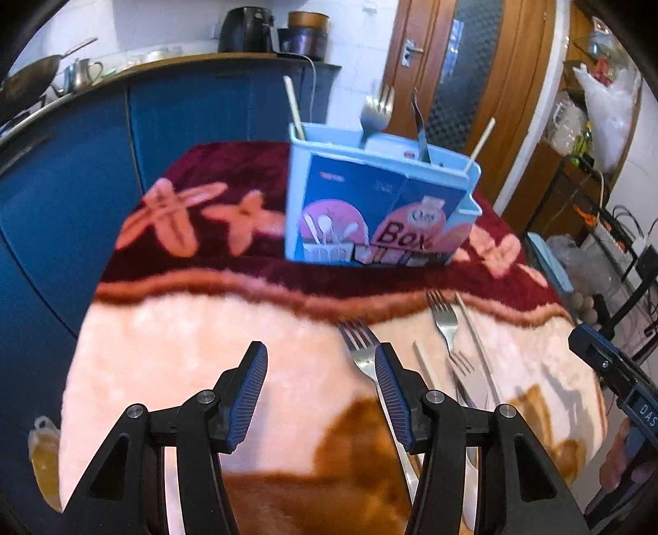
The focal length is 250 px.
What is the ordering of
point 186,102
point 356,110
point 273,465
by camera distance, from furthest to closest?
point 356,110 > point 186,102 > point 273,465

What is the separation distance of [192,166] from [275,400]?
0.368 metres

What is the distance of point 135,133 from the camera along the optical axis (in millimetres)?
398

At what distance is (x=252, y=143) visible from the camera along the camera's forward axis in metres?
0.424

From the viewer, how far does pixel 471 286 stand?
24.1 centimetres

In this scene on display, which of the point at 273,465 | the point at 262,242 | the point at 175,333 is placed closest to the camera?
the point at 273,465

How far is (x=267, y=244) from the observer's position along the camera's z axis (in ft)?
0.815

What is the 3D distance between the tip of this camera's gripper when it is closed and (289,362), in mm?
47

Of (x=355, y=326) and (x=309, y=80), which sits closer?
(x=355, y=326)

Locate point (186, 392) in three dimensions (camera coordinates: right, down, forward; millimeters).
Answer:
(-90, 73, 138)

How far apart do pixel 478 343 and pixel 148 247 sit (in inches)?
13.44

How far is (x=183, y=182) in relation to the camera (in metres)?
0.301

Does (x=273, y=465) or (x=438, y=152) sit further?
(x=438, y=152)

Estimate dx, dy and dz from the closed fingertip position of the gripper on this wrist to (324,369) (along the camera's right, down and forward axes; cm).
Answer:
(0.1, 2.5, 3.5)

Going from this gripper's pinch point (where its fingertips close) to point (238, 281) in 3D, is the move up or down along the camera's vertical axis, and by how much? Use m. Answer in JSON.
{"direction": "up", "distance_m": 0.035}

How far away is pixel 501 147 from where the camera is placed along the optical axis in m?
1.025

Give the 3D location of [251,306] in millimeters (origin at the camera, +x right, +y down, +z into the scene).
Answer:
(-56, 19, 190)

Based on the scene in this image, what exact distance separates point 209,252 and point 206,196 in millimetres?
96

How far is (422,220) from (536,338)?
195mm

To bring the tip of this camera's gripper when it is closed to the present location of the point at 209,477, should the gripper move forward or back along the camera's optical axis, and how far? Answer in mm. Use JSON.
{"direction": "back", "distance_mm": 87}

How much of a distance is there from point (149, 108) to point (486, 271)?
2.443 ft

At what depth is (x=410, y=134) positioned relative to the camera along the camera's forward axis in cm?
123.9

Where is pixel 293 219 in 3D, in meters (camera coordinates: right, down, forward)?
(-0.024, -0.050, 0.200)

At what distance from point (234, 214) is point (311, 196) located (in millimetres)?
129

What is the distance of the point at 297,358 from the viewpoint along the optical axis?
168mm

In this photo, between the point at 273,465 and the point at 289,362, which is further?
the point at 289,362

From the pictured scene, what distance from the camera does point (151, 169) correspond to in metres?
0.505
